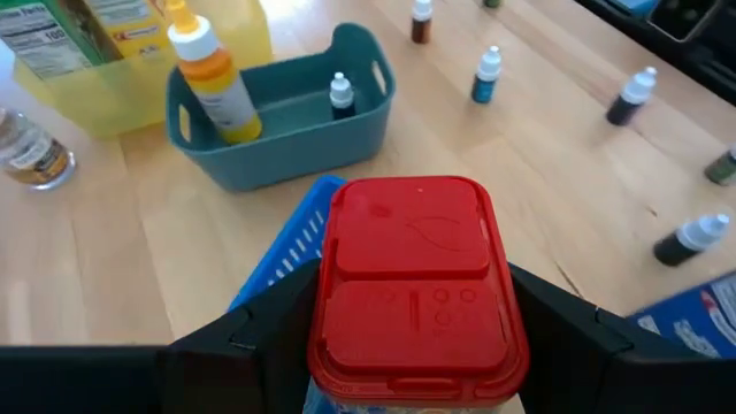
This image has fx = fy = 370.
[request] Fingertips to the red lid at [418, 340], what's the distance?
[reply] 3 cm
